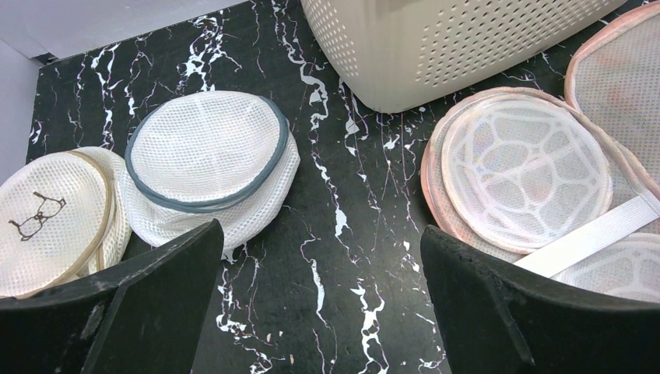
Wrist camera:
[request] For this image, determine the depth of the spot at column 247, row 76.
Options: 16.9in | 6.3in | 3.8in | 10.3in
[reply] 16.9in
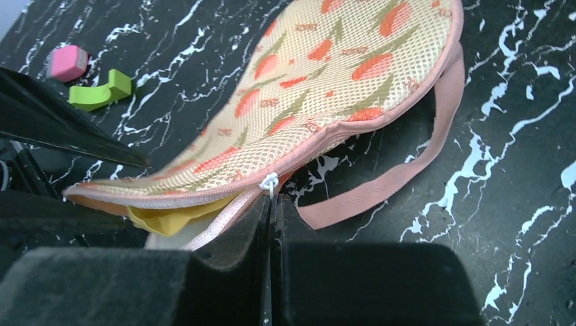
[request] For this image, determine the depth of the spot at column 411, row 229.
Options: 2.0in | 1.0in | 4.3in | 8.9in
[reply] 8.9in
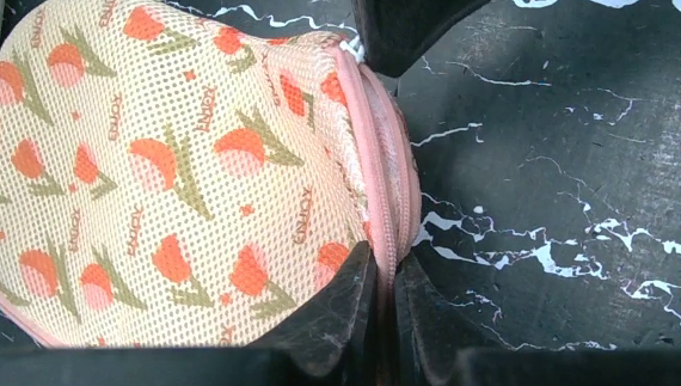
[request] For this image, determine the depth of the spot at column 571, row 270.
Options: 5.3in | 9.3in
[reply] 9.3in
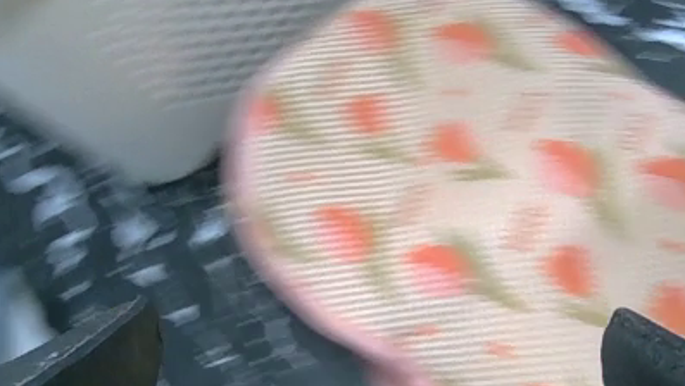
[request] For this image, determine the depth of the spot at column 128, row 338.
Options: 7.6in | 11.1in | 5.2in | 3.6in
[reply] 5.2in
